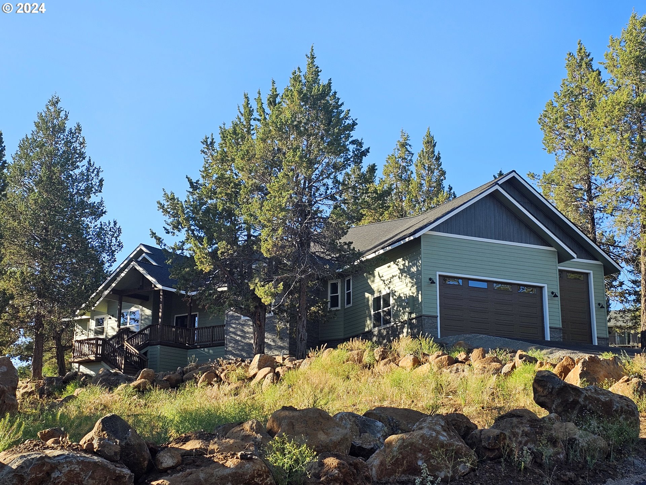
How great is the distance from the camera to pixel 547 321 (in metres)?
21.1

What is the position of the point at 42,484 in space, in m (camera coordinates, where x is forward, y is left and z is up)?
(5.61, 2.42, -2.08)

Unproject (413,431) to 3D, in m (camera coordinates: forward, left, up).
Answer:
(7.50, -1.05, -2.18)

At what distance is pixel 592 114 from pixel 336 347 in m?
17.0

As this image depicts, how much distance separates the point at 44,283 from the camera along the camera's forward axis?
2561 centimetres

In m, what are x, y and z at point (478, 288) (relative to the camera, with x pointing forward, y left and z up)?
(20.70, -4.97, -1.45)

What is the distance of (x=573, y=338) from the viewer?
74.8ft

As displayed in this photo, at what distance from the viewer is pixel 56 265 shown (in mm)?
26562

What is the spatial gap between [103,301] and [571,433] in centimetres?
2374

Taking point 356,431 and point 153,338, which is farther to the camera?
point 153,338

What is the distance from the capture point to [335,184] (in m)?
19.7

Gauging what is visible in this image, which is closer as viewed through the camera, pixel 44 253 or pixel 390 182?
pixel 44 253

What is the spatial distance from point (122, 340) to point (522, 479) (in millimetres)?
19701

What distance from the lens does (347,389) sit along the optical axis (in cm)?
1242

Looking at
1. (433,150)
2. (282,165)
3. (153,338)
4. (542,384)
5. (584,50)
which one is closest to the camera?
(542,384)

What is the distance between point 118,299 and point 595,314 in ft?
59.8

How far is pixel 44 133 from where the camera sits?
29.7m

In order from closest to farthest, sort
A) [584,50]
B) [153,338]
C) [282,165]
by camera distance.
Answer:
[282,165]
[153,338]
[584,50]

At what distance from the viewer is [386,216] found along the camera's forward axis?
4294 centimetres

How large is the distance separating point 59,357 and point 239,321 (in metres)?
9.27

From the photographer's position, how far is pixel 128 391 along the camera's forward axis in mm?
14586

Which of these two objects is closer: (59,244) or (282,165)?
(282,165)

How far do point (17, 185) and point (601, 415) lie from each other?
26.5m
